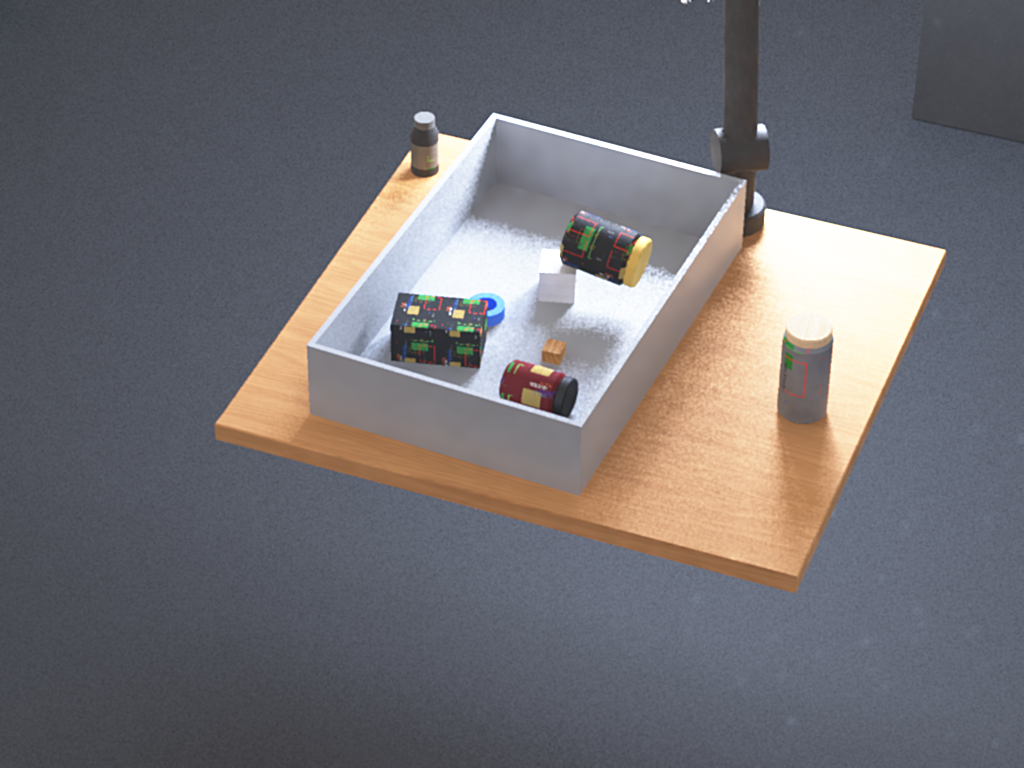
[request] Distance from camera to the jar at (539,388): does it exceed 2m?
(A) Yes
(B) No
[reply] A
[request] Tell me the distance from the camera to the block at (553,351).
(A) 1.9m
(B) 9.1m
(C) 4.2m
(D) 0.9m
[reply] C
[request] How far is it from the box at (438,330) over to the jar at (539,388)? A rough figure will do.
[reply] 0.2m
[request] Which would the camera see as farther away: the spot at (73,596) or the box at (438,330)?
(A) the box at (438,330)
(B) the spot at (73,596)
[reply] B
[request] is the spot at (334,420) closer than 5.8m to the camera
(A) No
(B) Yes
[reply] B
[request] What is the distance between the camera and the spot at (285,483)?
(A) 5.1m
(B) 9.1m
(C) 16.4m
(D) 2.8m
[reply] A
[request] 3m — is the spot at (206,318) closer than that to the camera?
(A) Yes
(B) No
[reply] B
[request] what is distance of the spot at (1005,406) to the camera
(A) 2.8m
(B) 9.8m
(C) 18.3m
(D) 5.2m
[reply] D
